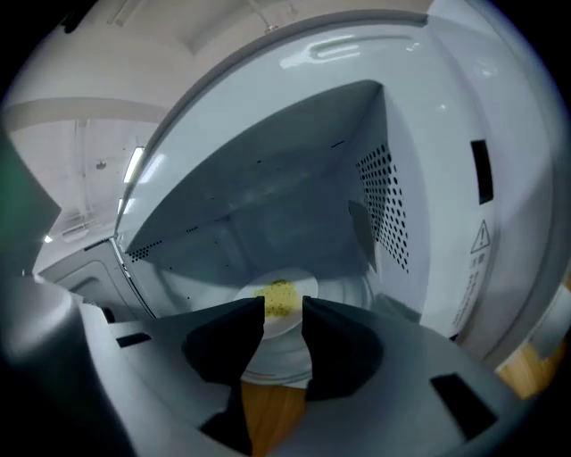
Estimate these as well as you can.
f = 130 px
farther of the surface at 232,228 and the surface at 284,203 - the surface at 232,228
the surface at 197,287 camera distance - 23.2cm
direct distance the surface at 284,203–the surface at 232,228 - 15.8cm
